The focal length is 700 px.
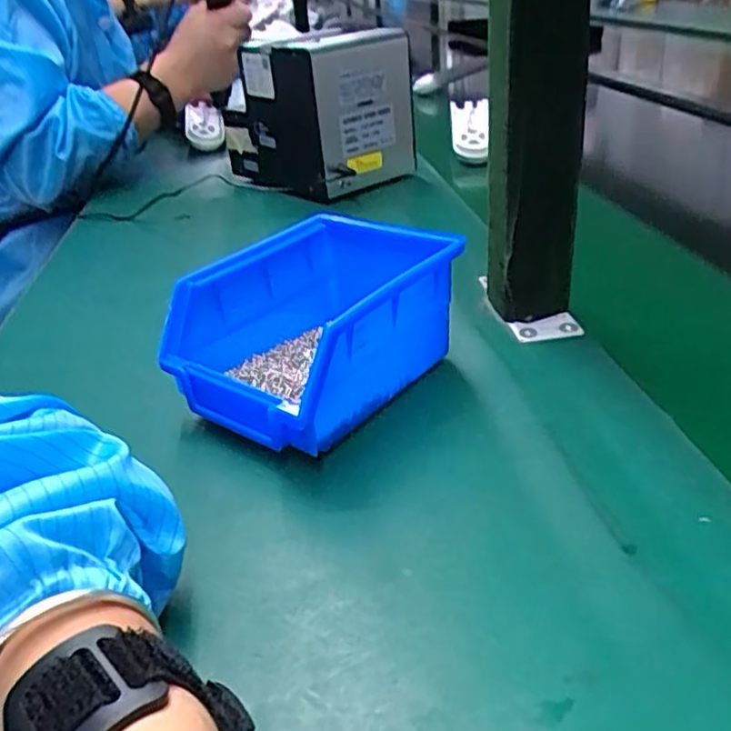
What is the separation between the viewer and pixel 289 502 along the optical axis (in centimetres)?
32.5

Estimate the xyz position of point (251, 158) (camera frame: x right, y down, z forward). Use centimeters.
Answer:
(-12.2, -22.2, 74.6)

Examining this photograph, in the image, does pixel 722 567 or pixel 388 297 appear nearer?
pixel 722 567

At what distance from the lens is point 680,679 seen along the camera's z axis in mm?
228

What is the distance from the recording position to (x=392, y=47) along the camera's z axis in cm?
66.7

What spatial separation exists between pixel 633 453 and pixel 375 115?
46.4 centimetres

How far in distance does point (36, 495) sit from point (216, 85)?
737mm

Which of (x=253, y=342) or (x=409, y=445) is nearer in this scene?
(x=409, y=445)

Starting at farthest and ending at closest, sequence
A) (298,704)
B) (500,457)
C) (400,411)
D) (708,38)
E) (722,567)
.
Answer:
1. (708,38)
2. (400,411)
3. (500,457)
4. (722,567)
5. (298,704)

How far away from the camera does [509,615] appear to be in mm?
258

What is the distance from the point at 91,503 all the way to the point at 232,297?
0.594 feet

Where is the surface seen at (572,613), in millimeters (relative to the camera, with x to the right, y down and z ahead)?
(76, 91, 254)

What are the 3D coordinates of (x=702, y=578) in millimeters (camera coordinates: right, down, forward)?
(127, 80, 262)

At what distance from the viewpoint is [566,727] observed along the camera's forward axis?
0.717 feet

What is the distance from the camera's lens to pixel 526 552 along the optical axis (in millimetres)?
285

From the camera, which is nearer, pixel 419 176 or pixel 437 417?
pixel 437 417

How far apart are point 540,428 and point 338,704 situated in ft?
0.57

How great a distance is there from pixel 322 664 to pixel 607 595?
108mm

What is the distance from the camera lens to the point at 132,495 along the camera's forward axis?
0.25 metres

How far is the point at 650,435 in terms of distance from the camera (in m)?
0.34

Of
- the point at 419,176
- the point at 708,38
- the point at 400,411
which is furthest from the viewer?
the point at 708,38

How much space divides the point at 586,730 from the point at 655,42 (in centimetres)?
206.4

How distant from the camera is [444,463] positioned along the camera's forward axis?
1.111 ft
